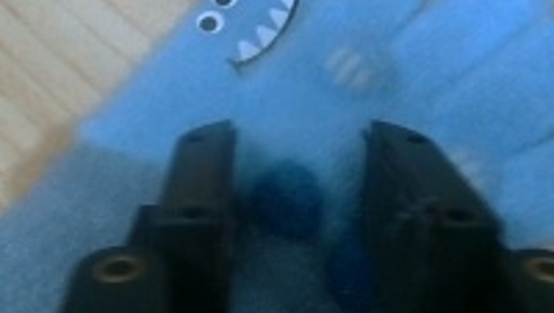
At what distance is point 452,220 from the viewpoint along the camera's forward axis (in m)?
0.07

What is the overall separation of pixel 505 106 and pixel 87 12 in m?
0.09

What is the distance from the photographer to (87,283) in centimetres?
6.7

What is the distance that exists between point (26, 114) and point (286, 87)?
0.179 feet

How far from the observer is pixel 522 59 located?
10.9cm

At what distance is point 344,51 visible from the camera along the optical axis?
11.0 centimetres

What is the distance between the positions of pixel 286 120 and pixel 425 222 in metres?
0.04

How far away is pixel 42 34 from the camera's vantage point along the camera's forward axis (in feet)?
0.42

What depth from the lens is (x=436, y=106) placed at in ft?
0.35

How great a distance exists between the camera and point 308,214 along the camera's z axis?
9.7 centimetres

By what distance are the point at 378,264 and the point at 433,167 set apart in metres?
0.02

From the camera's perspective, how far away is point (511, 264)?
7.2cm

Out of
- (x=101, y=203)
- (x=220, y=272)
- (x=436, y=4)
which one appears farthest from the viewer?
(x=436, y=4)

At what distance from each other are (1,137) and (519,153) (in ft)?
0.32

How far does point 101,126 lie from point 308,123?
0.04 meters

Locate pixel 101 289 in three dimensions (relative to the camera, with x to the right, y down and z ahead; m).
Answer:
(-0.020, 0.015, 0.066)

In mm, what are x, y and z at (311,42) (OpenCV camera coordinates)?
(6, -21, 111)

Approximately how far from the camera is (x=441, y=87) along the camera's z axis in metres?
0.11

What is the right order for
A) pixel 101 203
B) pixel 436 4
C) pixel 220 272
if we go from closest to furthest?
pixel 220 272, pixel 101 203, pixel 436 4

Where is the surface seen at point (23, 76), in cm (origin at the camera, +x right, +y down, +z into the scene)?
(-5.3, -1.7, 12.3)

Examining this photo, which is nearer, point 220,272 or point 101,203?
point 220,272

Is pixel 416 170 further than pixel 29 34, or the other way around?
pixel 29 34

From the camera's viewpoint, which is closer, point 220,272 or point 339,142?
point 220,272
